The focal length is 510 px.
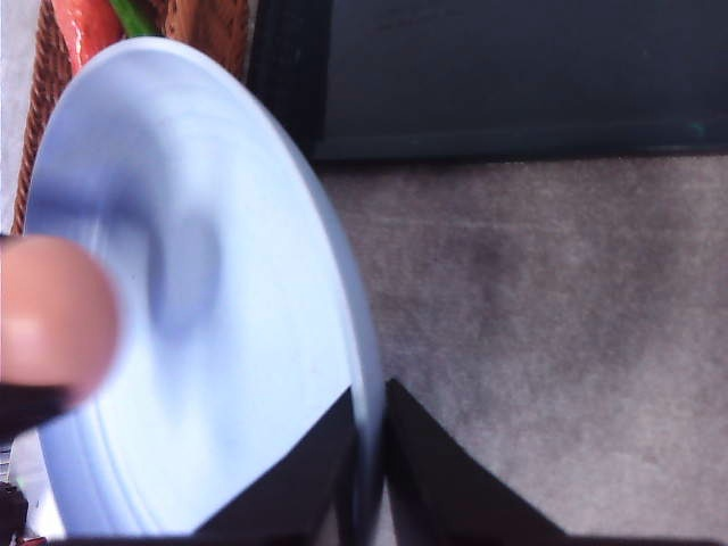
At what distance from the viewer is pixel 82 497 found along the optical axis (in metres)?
0.20

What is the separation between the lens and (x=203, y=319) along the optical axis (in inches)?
6.88

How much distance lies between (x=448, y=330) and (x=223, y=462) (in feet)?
0.34

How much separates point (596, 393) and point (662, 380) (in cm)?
2.1

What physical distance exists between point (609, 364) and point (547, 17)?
0.13 metres

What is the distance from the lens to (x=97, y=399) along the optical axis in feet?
0.69

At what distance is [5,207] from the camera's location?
1.790ft

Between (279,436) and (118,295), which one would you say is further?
(118,295)

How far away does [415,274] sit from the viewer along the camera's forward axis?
23.2 centimetres

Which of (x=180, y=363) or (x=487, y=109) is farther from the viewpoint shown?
(x=487, y=109)

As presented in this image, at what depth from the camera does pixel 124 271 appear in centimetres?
20.1

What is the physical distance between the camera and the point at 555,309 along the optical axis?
19.3 centimetres

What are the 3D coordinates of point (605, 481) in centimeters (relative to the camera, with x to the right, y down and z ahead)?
(7.9, 7.2, 17.7)

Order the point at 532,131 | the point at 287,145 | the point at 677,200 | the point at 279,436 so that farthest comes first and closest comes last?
the point at 532,131 > the point at 677,200 > the point at 279,436 > the point at 287,145

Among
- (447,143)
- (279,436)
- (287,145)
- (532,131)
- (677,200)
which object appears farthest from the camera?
(447,143)

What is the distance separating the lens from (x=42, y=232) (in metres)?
0.20

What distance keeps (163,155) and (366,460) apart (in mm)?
124

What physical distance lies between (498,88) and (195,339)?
153mm

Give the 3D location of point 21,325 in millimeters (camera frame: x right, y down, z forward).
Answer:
(-105, 16, 154)

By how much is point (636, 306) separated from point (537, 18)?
0.12 m

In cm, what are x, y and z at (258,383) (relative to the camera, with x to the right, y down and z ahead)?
(-3.5, 3.4, 15.6)

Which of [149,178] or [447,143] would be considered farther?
[447,143]

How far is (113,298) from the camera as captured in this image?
177mm
